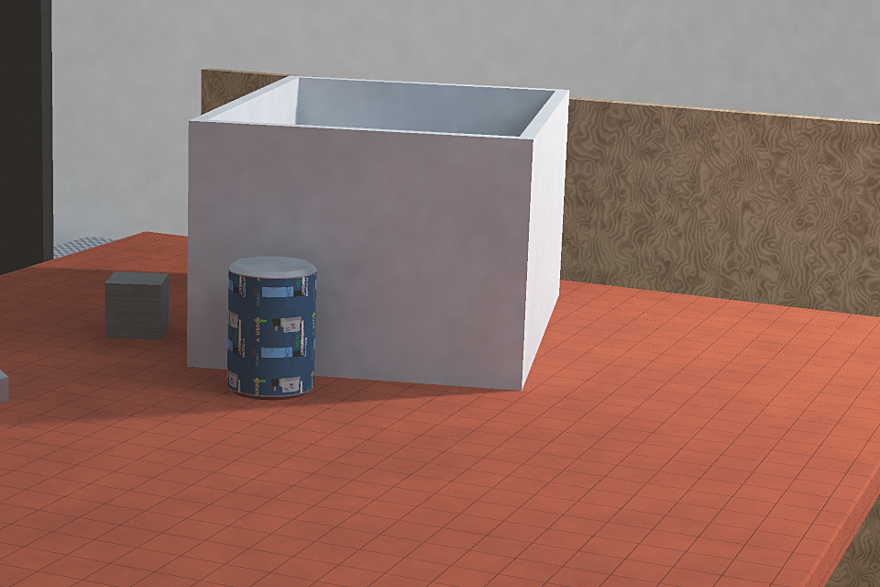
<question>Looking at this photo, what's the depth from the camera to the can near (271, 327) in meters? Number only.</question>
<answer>1.58</answer>
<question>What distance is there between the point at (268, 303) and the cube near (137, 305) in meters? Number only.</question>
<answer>0.25</answer>
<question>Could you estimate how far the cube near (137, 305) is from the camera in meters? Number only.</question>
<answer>1.78</answer>
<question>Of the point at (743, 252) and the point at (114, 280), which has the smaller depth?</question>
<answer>point at (114, 280)</answer>
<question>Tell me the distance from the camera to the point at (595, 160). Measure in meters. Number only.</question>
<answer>2.24</answer>
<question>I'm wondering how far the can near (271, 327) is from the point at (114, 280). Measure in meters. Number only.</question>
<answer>0.27</answer>
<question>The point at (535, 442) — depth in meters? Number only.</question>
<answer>1.50</answer>
